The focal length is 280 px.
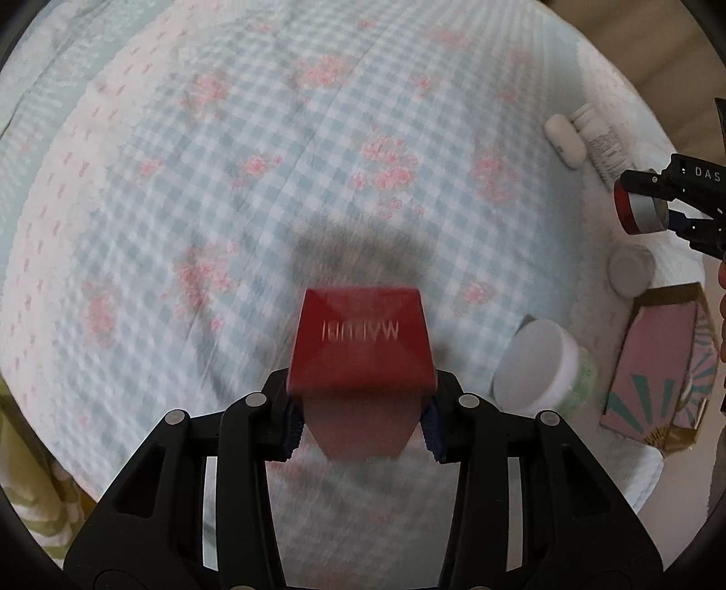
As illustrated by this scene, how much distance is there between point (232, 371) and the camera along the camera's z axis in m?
0.148

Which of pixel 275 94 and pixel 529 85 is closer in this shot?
pixel 275 94

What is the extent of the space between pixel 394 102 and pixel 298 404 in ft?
0.685

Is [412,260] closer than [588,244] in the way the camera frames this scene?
Yes

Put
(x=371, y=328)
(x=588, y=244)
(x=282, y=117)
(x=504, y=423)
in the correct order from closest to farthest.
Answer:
1. (x=504, y=423)
2. (x=371, y=328)
3. (x=282, y=117)
4. (x=588, y=244)

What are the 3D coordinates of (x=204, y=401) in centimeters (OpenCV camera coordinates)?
(-9.9, 7.6, 14.1)

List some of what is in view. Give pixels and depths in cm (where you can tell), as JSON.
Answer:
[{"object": "white-lidded jar", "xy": [540, 368], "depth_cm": 14.7}, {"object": "red box", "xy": [361, 345], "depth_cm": 8.3}, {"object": "checked bedspread", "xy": [227, 182], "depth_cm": 15.9}, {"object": "small can", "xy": [638, 210]}, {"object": "pink patterned box", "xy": [658, 363]}, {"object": "grey lid", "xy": [631, 270]}]

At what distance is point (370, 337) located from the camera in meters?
0.085

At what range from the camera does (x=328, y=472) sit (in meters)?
0.150

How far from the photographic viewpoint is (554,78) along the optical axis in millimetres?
227

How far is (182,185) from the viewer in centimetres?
15.3

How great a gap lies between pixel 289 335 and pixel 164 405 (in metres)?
0.104

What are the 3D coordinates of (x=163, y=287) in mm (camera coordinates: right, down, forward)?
(-128, 5, 145)

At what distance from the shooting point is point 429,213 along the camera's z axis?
0.179m

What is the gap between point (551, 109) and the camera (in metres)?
0.216

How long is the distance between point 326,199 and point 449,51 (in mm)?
212

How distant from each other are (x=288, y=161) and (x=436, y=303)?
13.3 cm

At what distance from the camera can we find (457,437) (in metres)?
0.065
